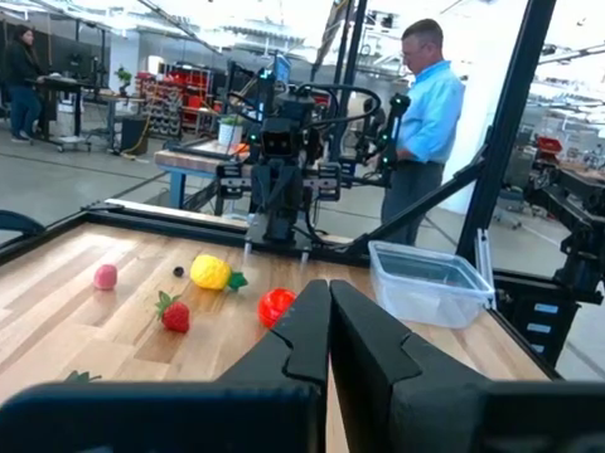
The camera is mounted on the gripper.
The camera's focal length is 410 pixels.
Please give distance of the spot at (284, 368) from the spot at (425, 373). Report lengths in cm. The distance is about 2.1 centimetres.
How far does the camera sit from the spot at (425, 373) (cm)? Around 6.0 centimetres.
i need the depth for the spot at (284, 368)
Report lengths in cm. The camera is 6.1 centimetres from the spot at (284, 368).
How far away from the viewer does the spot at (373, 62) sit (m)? Estimated at 4.352 metres.
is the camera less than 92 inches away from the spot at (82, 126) Nope.
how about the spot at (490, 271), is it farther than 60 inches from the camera Nope.
